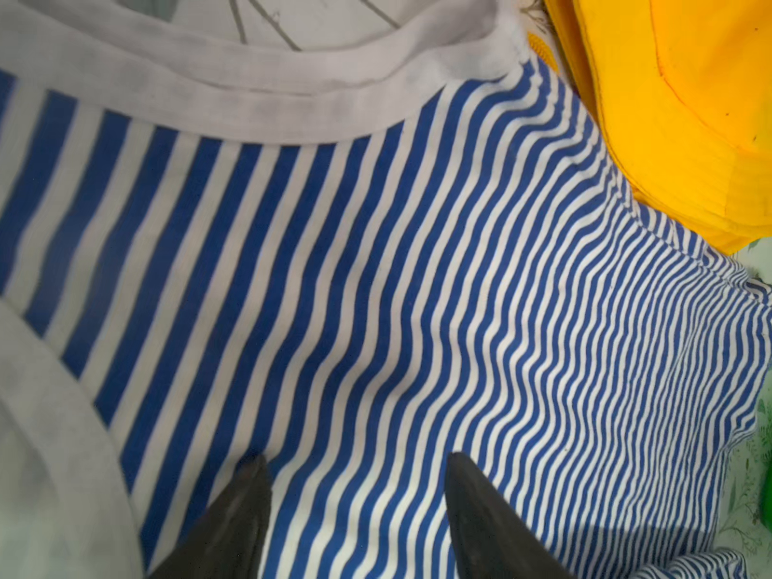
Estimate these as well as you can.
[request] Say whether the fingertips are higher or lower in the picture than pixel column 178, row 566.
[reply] The fingertips are higher in the picture.
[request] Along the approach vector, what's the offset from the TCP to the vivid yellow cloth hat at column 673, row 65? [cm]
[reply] 11.1 cm.
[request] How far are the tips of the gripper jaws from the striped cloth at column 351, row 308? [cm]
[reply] About 4.6 cm straight-line.
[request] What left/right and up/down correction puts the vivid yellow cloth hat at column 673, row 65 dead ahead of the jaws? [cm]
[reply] The move is 14.4 cm right and 10.6 cm up.
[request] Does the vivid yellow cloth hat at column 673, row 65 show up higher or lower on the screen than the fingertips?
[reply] The vivid yellow cloth hat at column 673, row 65 is higher in the photo.
